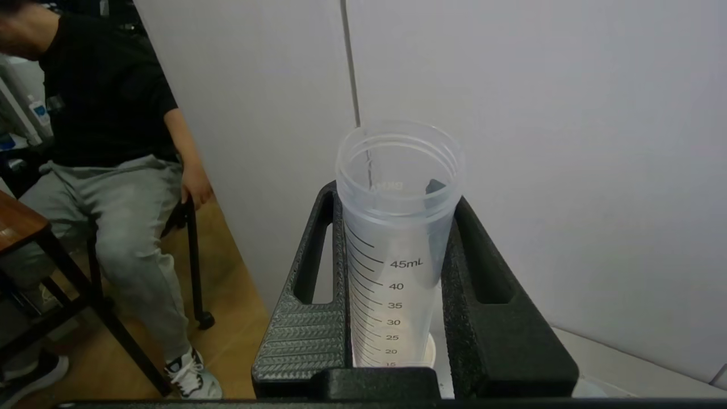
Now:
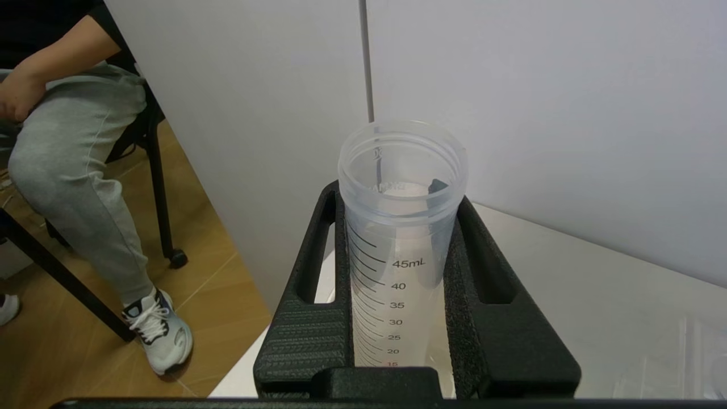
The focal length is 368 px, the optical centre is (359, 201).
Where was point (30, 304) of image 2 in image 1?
[77, 364]
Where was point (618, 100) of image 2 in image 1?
[498, 233]
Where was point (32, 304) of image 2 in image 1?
[79, 364]
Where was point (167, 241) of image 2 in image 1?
[199, 304]
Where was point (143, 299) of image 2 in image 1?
[183, 356]
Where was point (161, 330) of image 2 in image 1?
[197, 384]
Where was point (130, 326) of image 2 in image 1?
[171, 380]
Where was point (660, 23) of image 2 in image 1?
[505, 204]
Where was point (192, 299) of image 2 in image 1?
[220, 356]
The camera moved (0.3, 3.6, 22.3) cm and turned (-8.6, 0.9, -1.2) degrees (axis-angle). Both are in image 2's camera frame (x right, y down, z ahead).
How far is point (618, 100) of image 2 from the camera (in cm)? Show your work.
In image 1: (498, 233)
Lens distortion: small
With the camera's turn undone = (498, 233) rotated by (8.6, -0.9, 1.2) degrees = (491, 180)
Disparity in x = 491 - 618 = -127 px
Pixels from centre = 491 - 359 = 132 px
Depth = (focal length × move right - pixels from centre × move ahead) / disparity = (368 × 0.3 - 132 × 22.3) / (-127) = (110.4 - 2943.6) / (-127) = -2833.2 / (-127) = 22.3 cm
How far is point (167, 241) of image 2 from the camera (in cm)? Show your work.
In image 1: (199, 304)
Lens distortion: small
With the camera's turn undone = (199, 304) rotated by (8.6, -0.9, 1.2) degrees = (195, 244)
Disparity in x = 195 - 167 = 28 px
Pixels from centre = 195 - 359 = -164 px
Depth = (focal length × move right - pixels from centre × move ahead) / disparity = (368 × 0.3 - (-164) × 22.3) / 28 = (110.4 - (-3657.2)) / 28 = 3767.6 / 28 = 134.6 cm
